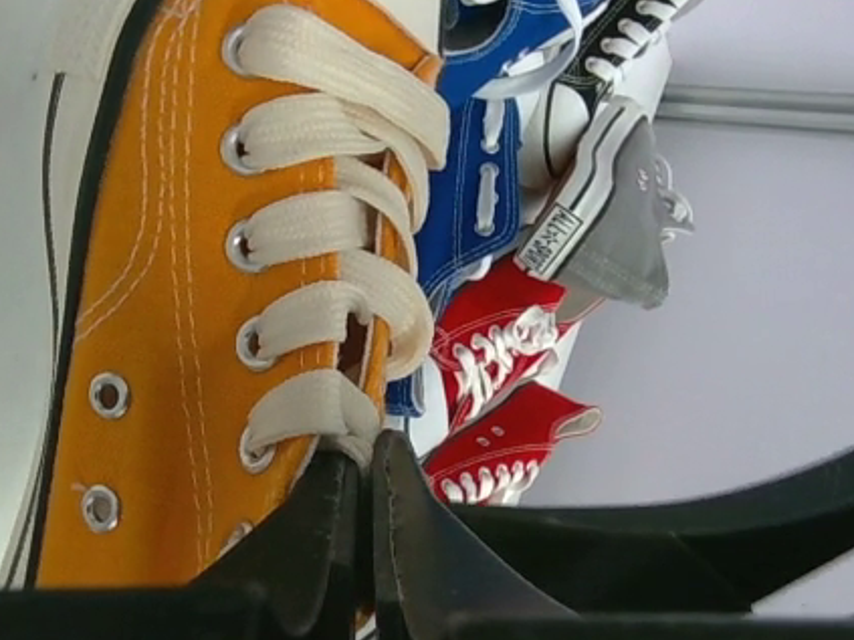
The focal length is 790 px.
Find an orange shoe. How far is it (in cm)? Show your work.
Location: (249, 128)
Edge pixels: (54, 208), (410, 238)
Apparent span = √((410 − 54)² + (238 − 208)²) = 357 px
Physical span ≈ 6.7 cm
Depth = focal length × physical span / apparent span = 790 × 6.7 / 357 = 14.8 cm
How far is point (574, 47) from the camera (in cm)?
36.2
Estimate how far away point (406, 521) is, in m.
0.097
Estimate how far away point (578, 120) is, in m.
0.508
